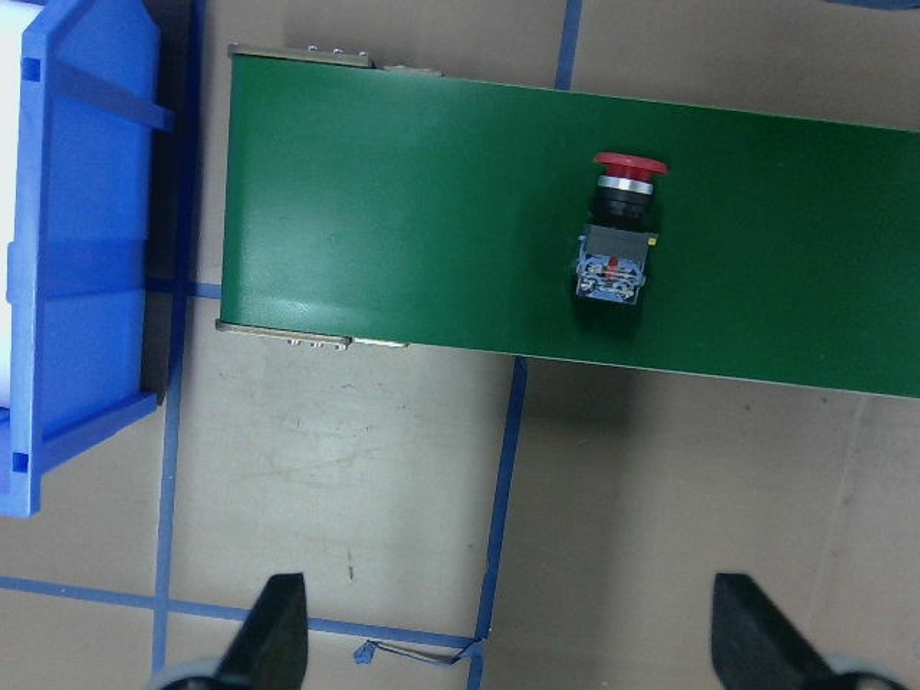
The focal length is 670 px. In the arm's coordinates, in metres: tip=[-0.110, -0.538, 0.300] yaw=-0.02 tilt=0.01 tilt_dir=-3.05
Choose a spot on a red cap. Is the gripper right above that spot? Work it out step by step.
Red cap: at (637, 168)
Where the gripper would land: (488, 380)
Gap right in the picture ≈ 0.083 m
Gap up in the picture ≈ 0.130 m
Picture right, in the arm's axes = (cos(yaw), sin(yaw)) = (cos(-0.02), sin(-0.02)) = (1.000, -0.020)
Picture up, in the arm's axes = (-sin(yaw), cos(yaw)) = (0.020, 1.000)
Move = gap right × picture right + gap up × picture up = 0.083 × (1.000, -0.020) + 0.130 × (0.020, 1.000) = (0.086, 0.128) m
Target = tip + move = (-0.110, -0.538) + (0.086, 0.128) = (-0.024, -0.410) m
Distance to move = √(0.086² + 0.128²) = 0.154 m
Lined up (within 0.02 m)? 0.154 ≥ 0.02, so no
